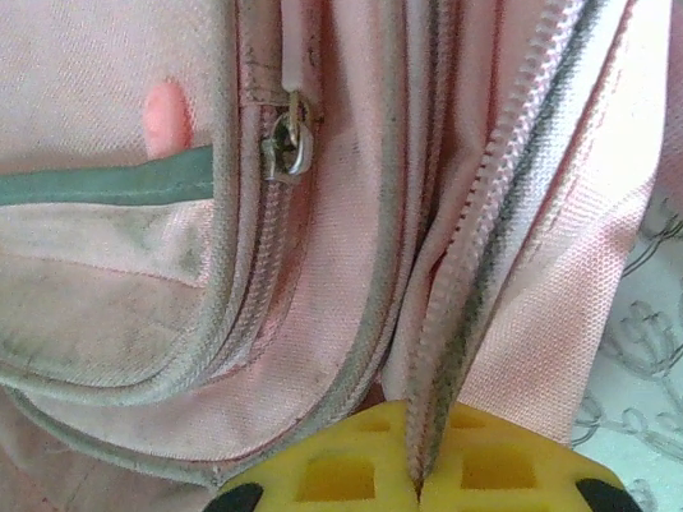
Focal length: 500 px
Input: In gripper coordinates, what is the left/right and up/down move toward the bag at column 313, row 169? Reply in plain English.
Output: The alignment correction needed for the bag at column 313, row 169 in the end effector's frame is 2.2 cm left and 4.0 cm up.
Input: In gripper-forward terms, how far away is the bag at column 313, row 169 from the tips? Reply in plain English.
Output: To be level with the bag at column 313, row 169, the gripper must still advance 3.2 cm.
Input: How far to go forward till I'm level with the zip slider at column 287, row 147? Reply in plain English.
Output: The gripper's remaining advance to be level with the zip slider at column 287, row 147 is 2.7 cm.
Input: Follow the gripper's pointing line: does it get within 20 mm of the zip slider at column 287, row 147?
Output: No.
